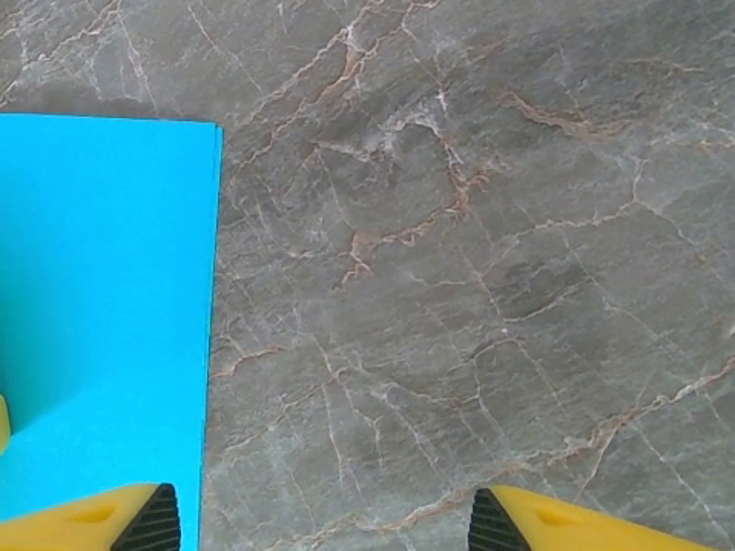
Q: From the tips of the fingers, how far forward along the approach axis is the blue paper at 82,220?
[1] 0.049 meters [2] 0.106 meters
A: 2
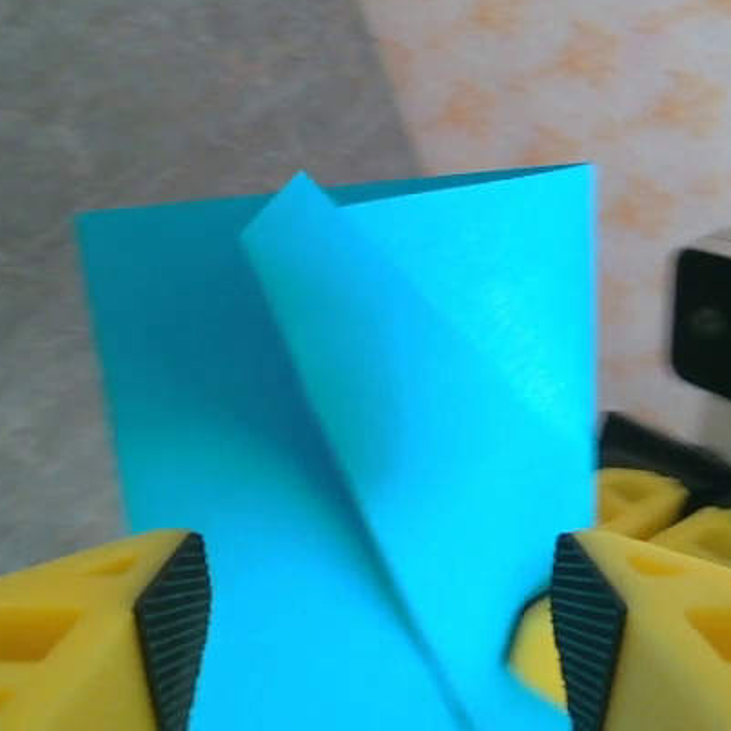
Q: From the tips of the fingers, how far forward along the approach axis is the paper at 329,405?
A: 0.022 meters
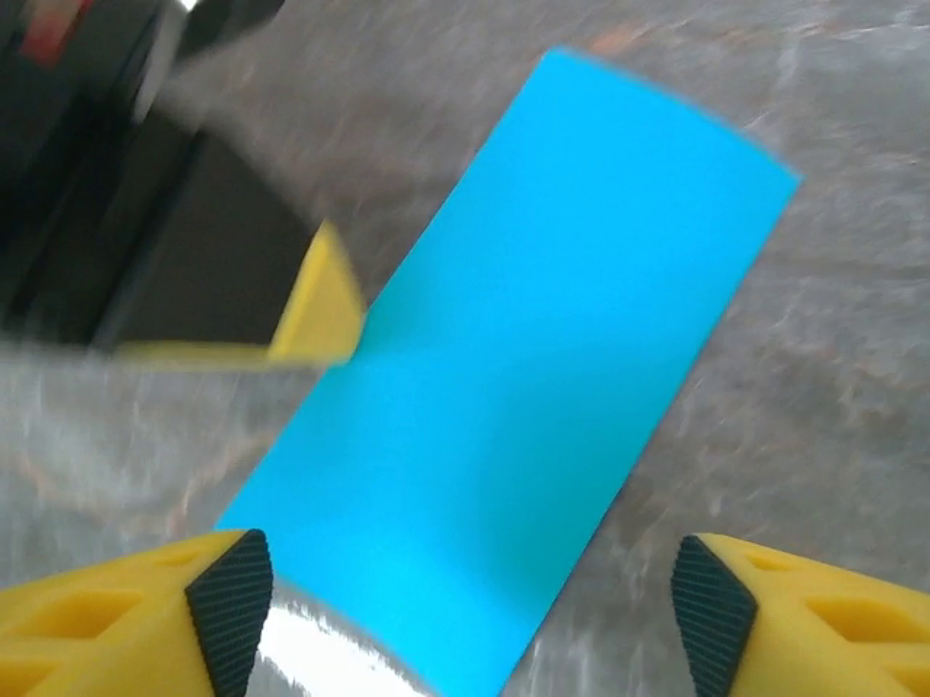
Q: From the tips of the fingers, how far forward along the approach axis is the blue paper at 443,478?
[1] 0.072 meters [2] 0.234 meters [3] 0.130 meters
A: 1
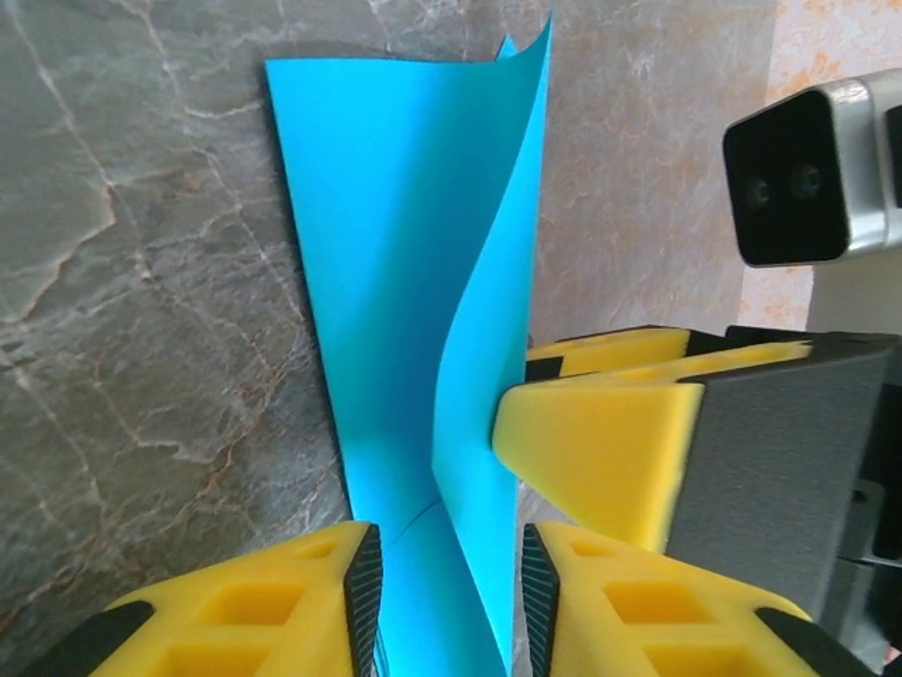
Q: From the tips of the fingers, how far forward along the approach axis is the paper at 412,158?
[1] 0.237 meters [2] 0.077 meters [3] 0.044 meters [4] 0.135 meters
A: 3
